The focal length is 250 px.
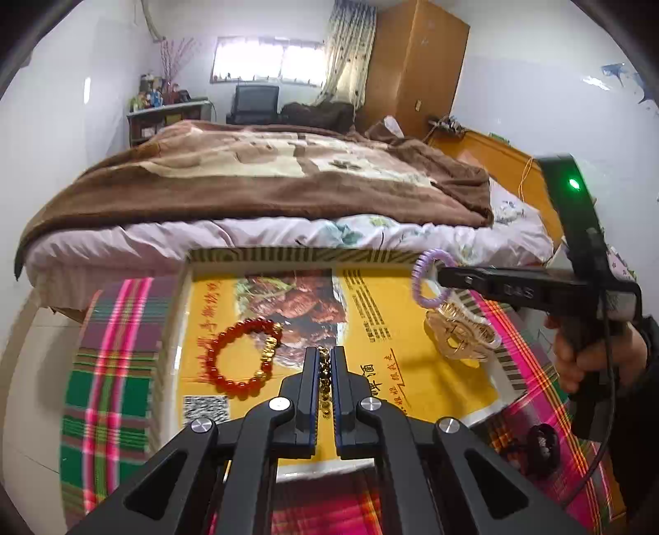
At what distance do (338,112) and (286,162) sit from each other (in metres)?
1.654

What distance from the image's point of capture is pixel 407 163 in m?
1.331

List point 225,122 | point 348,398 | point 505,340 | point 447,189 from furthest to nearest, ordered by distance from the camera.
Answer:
point 225,122, point 447,189, point 505,340, point 348,398

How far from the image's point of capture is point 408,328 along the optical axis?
10.29 inches

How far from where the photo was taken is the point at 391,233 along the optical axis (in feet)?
1.731

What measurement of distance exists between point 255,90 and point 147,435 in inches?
103.24

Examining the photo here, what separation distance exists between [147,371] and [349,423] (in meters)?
0.195

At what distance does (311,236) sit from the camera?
47.7cm

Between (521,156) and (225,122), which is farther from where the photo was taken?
(225,122)

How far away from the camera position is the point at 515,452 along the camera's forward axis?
6.16 inches

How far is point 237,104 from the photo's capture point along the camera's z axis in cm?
180.2

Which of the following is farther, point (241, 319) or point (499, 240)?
point (499, 240)

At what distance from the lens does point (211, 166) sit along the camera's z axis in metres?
0.636

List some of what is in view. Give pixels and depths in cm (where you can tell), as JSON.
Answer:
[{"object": "red bead bracelet", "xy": [244, 359]}, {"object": "tie", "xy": [428, 279]}, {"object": "plaid cloth", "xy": [107, 371]}, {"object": "gold-and-dark bead chain", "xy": [325, 381]}, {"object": "bed", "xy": [255, 184], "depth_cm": 60.5}, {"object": "yellow-lined tray", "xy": [284, 254], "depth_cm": 28.6}]

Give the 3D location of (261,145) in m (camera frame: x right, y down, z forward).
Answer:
(-0.249, -0.547, 0.841)

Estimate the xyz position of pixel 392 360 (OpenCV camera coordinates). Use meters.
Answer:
(0.062, 0.068, 0.227)

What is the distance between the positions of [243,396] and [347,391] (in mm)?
127

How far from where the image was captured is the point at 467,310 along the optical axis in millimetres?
248
